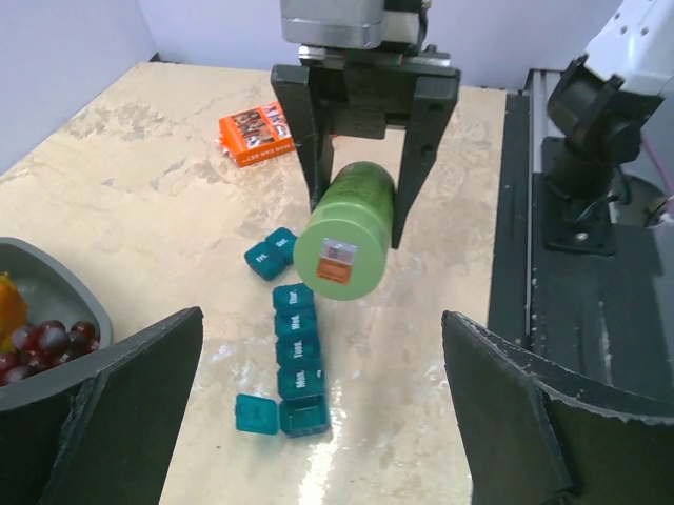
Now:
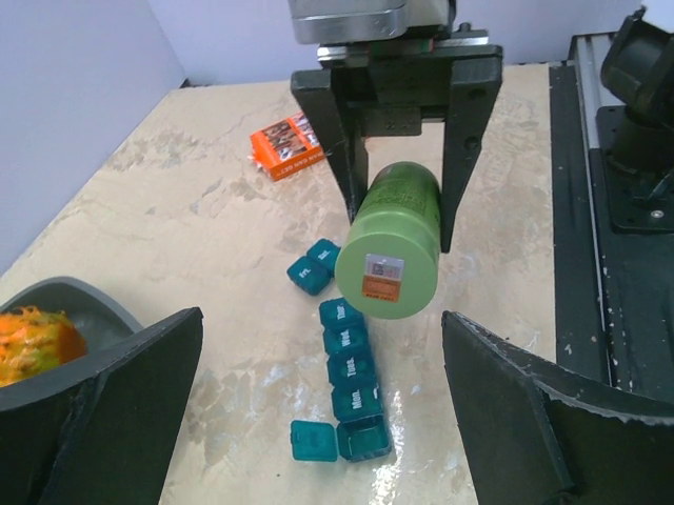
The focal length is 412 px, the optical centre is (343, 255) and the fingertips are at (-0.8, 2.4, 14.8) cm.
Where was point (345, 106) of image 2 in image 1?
[319, 103]
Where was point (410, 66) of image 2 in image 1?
[380, 75]
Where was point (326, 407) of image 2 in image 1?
[271, 386]
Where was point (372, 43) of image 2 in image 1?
[349, 50]
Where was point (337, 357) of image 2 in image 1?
[286, 339]
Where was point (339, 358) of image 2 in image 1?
[288, 340]
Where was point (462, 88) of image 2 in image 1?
[423, 102]
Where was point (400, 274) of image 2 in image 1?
[352, 259]
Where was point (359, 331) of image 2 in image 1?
[309, 317]
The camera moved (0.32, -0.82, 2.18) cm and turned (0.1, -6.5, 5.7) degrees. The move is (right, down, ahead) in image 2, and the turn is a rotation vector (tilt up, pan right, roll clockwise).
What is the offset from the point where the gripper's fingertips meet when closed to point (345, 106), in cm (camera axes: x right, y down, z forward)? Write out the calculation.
Same point in image 1: (319, 103)
Lens distortion: small
Without the rotation = (319, 103) rotated by (-0.1, 6.5, -5.7) degrees = (351, 105)
Shift in x = 351 - 345 = 6 px, too small to triangulate
Depth by eye ≈ 22.9 cm
Right of the camera = (x - centre x) × depth / focal length = (345 - 343) × 22.9 / 412 = 0.1 cm
Down from the camera = (y - centre y) × depth / focal length = (106 - 255) × 22.9 / 412 = -8.3 cm
From the fingertips = (right, down, depth) - fingertips = (0.1, -8.3, 22.9) - (-0.8, 2.4, 14.8) = (0.9, -10.7, 8.1) cm
Between the fingers? no
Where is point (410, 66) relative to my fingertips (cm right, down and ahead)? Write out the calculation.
Same point in image 1: (380, 75)
Lens distortion: small
Without the rotation = (380, 75) rotated by (-0.1, 6.5, -5.7) degrees = (409, 68)
Shift in y = 68 - 66 = 2 px, too small to triangulate
Depth by eye ≈ 19.3 cm
Right of the camera = (x - centre x) × depth / focal length = (410 - 343) × 19.3 / 412 = 3.1 cm
Down from the camera = (y - centre y) × depth / focal length = (66 - 255) × 19.3 / 412 = -8.9 cm
From the fingertips = (right, down, depth) - fingertips = (3.1, -8.9, 19.3) - (-0.8, 2.4, 14.8) = (3.9, -11.3, 4.5) cm
Between the fingers? no
